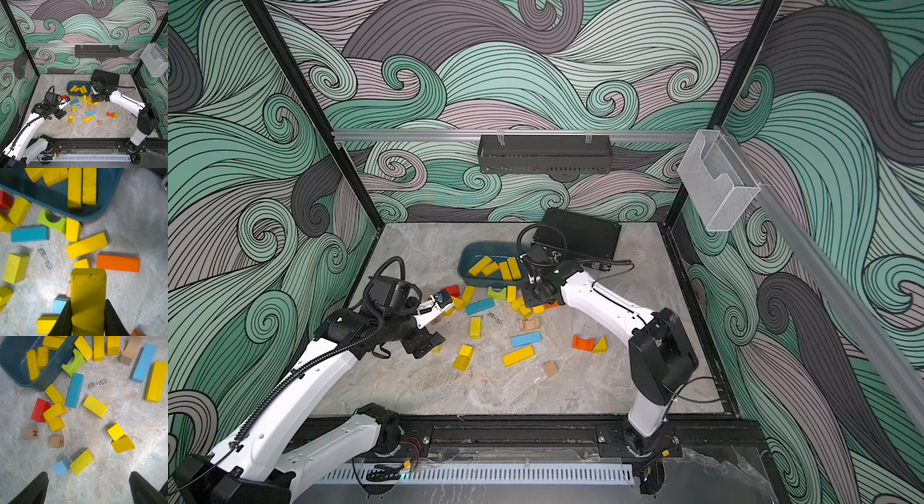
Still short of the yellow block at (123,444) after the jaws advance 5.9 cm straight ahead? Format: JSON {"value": true}
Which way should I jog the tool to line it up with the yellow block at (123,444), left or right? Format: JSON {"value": "right"}
